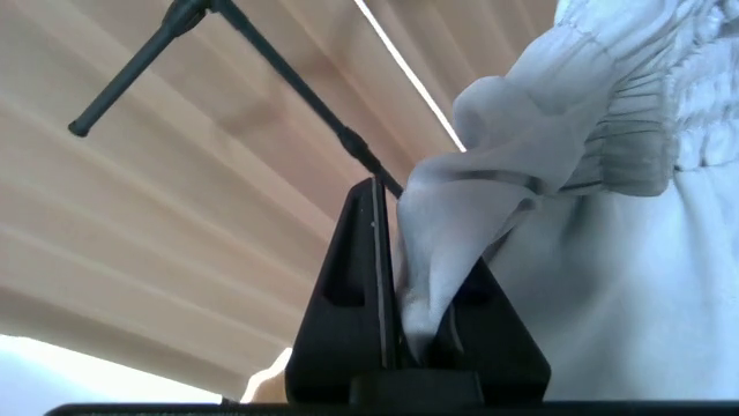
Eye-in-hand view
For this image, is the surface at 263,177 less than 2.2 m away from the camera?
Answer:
yes
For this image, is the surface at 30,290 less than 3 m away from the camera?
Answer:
yes
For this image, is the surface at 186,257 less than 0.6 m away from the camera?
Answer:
no
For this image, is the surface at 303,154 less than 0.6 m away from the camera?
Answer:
no
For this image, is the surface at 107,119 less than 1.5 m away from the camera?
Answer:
yes
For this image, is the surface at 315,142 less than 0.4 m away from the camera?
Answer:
no
